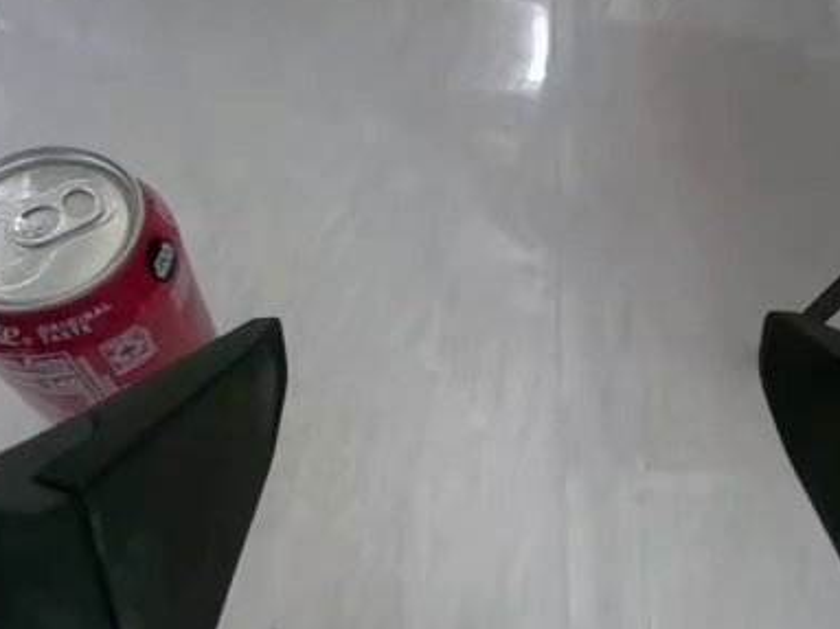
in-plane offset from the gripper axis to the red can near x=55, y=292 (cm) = left by 11.5 and down by 2.1
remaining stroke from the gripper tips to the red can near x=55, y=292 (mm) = 71
